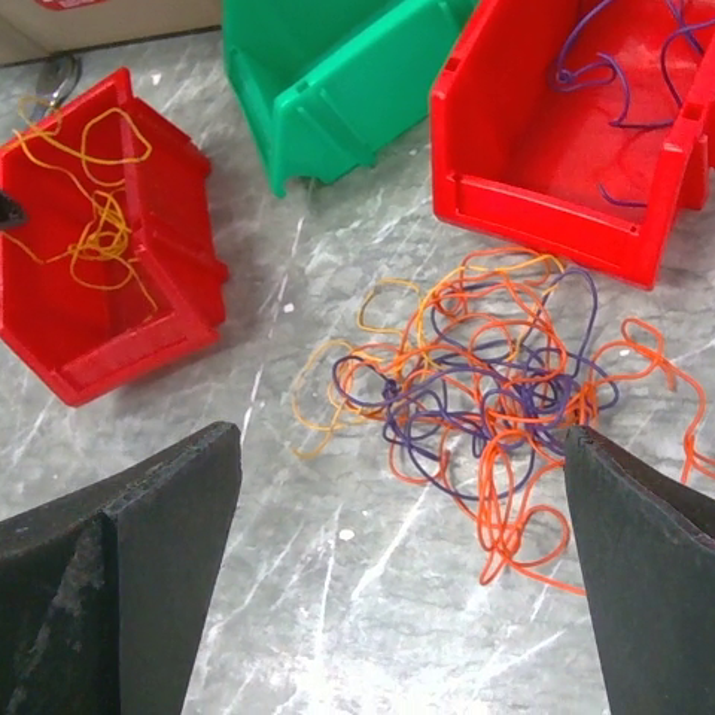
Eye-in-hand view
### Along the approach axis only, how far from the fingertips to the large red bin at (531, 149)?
about 0.238 m

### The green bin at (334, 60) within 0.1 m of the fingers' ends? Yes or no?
no

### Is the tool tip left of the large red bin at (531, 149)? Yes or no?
yes

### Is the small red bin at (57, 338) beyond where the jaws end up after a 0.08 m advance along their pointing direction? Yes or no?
yes

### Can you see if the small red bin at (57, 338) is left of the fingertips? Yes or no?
yes

